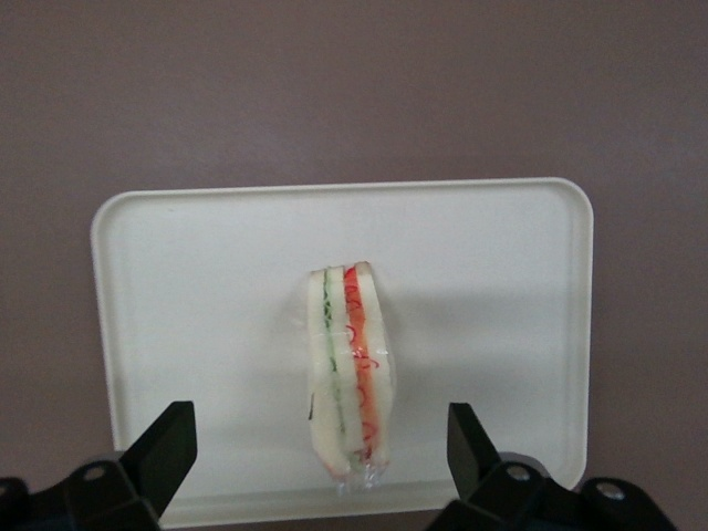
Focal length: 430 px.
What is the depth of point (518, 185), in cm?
32.8
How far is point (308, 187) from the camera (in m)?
0.317
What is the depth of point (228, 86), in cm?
30.9
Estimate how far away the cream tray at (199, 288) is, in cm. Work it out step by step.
Physical span ~ 38.1 cm
Edge pixels: (104, 361), (590, 344)
Span in the image = sqrt((590 - 104)**2 + (361 - 344)**2) = 486 px
Distance = focal length * physical span / span in the image = 430 * 38.1 / 486 = 33.7 cm
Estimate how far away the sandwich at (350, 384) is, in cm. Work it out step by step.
Physical span ~ 14.5 cm
Edge pixels: (349, 267), (352, 484)
Span in the image = sqrt((352 - 349)**2 + (484 - 267)**2) = 217 px
Distance = focal length * physical span / span in the image = 430 * 14.5 / 217 = 28.7 cm
